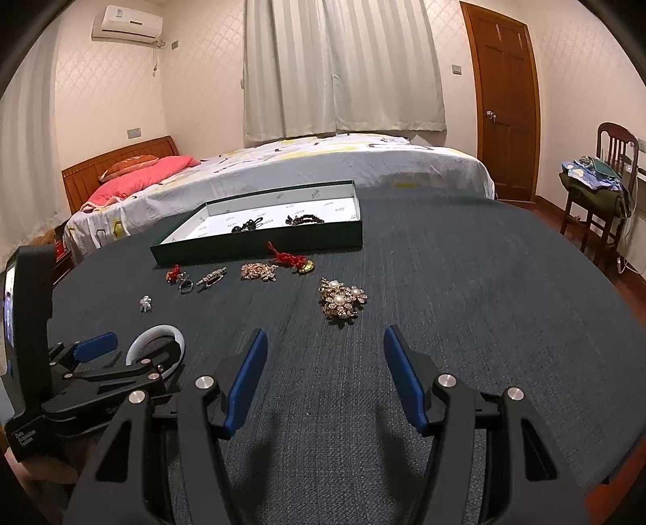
Compare the depth of the bed located at 282,165 and the spot at 128,203; which is closer to the camera? Answer in a sentence.
That would be the bed located at 282,165.
From the camera, how far is the wooden door located at 504,101? Tell me briefly.
Estimated at 1.381 meters.
how far away is the gold pearl brooch located at 342,299 from the camera in this shot
Tell me briefly.
Around 0.202 meters.
is the spot at 407,277 further away than 0.51 meters from cam
No.
The spot at 500,433 is how far from the camera? Tell me briefly.
Looks like 0.049 meters.
How far is the spot at 146,151 away from the wooden door located at 504,101? Answer in a sentence.
It comes to 3.248 meters.
The spot at 258,152 or the spot at 133,263, which one's closer? Answer in a sentence.
The spot at 133,263 is nearer.
Now find how far the bed located at 282,165 is from the spot at 500,433. Tell me briefly.
~0.710 meters
